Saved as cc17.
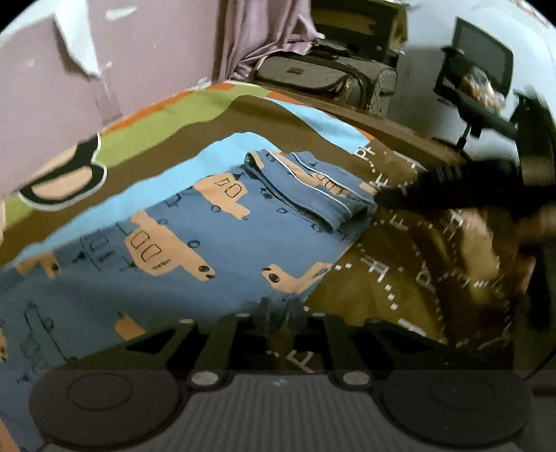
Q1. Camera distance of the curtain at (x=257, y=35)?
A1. 479 mm

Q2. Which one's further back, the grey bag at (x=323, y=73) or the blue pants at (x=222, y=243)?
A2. the grey bag

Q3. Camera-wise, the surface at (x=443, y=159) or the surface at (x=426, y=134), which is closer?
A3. the surface at (x=443, y=159)

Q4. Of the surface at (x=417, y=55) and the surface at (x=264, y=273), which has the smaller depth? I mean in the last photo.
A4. the surface at (x=264, y=273)

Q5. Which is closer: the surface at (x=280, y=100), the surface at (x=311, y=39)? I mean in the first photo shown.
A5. the surface at (x=280, y=100)

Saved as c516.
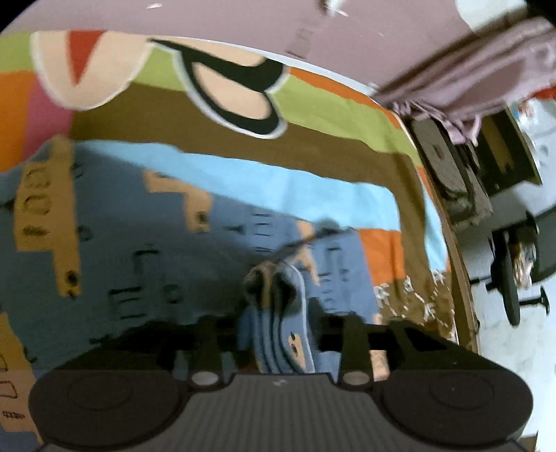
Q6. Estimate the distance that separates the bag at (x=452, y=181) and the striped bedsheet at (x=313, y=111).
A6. 427 mm

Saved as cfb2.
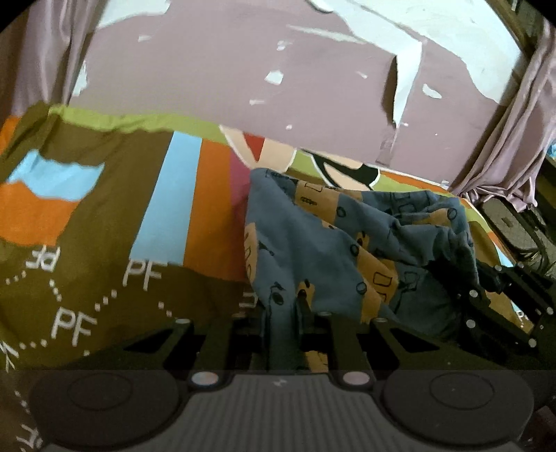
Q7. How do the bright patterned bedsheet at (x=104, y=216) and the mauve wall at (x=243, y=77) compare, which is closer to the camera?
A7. the bright patterned bedsheet

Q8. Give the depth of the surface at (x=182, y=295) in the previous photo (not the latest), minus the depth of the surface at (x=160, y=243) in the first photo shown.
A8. -58 mm

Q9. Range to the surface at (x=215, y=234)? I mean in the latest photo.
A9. 235 mm

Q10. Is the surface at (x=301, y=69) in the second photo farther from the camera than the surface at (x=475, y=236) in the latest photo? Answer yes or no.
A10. no

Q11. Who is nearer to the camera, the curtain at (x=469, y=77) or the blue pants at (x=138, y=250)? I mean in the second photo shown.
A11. the blue pants

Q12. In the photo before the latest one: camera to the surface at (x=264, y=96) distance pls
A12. 247 mm

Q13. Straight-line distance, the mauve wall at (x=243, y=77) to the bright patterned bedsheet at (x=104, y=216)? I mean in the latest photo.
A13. 296 mm

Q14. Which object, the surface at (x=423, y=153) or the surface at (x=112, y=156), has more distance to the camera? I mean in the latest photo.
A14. the surface at (x=423, y=153)

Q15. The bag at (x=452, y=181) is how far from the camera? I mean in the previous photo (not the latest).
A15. 506 mm

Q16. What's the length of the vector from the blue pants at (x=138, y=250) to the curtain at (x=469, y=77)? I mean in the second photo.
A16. 658 mm

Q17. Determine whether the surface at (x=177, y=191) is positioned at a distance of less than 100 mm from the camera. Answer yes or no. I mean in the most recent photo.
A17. no

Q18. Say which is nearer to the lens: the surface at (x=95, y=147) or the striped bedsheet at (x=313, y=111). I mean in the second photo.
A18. the surface at (x=95, y=147)

